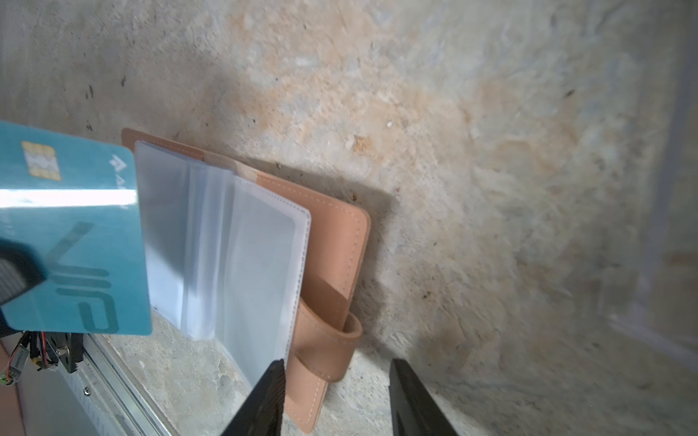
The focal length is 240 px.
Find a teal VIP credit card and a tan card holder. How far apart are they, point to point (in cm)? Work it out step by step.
Teal VIP credit card: at (69, 196), depth ≈ 9.3 cm
Tan card holder: at (328, 329), depth ≈ 9.5 cm
Difference across the image ≈ 10.9 cm
Depth difference = 9.5 - 9.3 = 0.2 cm
Distance = √(difference across the image² + depth difference²) = √(10.9² + 0.2²) = 10.9 cm
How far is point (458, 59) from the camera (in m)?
0.08
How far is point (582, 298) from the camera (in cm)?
7.5
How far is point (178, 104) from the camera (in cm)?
14.6
